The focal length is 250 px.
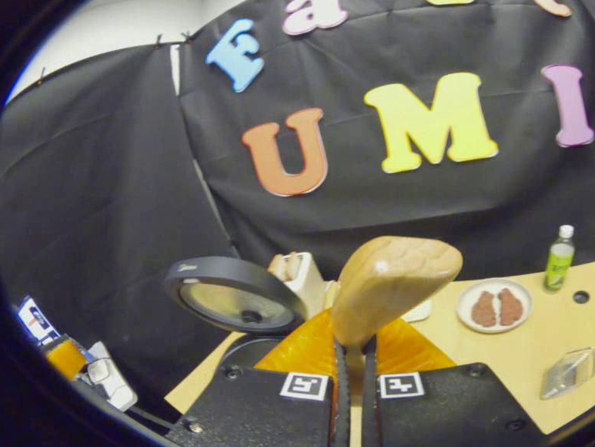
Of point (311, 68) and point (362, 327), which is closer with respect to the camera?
point (362, 327)

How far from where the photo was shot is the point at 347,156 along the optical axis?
74.1cm

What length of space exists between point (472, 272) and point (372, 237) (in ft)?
1.327

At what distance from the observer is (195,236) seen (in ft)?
3.298

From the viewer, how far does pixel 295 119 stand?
0.742 m

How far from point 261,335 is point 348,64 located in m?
0.855

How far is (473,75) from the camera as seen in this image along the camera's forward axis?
44.8 cm

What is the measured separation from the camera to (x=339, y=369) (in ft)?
0.261

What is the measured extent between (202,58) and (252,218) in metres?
0.761

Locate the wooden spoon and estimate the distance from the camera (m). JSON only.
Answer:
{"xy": [388, 283], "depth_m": 0.070}

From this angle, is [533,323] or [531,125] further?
[531,125]

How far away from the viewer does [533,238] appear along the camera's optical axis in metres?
0.547

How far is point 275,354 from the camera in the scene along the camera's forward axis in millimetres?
93

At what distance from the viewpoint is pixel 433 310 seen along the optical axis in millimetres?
560

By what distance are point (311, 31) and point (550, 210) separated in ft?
3.455

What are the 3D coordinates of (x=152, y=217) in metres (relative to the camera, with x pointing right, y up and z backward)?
(-0.687, 0.018, -1.014)

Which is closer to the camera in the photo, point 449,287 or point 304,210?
point 449,287

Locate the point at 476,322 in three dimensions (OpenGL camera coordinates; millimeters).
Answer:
(413, -288, -437)
